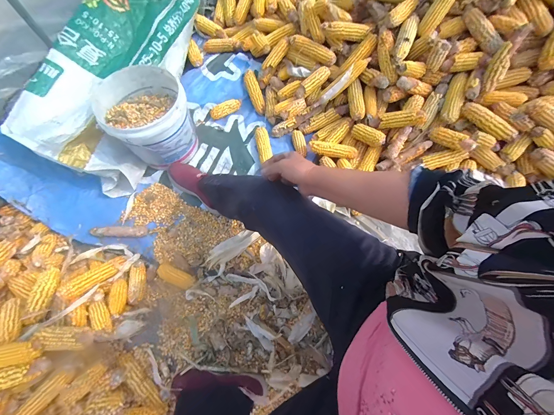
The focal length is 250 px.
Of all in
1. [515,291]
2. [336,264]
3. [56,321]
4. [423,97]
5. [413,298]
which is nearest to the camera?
[515,291]

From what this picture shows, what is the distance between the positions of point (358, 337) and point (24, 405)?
83.4 centimetres

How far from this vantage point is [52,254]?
2.668 feet

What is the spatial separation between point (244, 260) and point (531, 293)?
73.2 centimetres

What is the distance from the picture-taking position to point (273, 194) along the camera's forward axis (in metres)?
0.506

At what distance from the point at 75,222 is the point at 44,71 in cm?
47.5

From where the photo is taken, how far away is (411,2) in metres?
0.769

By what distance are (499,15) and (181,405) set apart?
132.1 centimetres

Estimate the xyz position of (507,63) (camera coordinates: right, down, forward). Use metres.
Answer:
(0.649, -0.407, 0.704)

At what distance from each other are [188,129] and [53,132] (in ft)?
1.288

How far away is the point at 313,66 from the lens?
94.7 centimetres

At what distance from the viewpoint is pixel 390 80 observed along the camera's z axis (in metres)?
0.838

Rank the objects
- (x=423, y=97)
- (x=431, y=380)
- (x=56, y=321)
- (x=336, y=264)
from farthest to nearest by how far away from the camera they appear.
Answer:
(x=423, y=97) > (x=56, y=321) > (x=336, y=264) > (x=431, y=380)

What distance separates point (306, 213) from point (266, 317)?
0.420 meters

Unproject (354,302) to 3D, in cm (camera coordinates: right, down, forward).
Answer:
(14.0, 17.1, 45.1)

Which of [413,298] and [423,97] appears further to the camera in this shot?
[423,97]

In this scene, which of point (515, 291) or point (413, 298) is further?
point (413, 298)

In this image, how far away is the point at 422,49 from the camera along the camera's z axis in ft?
2.615

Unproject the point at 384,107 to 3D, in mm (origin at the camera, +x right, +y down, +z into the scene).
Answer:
(383, -359, 892)

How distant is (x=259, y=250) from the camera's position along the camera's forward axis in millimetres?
844

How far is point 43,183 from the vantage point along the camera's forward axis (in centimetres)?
87.5

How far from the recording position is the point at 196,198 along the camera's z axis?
899mm

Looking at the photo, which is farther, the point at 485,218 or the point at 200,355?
the point at 200,355
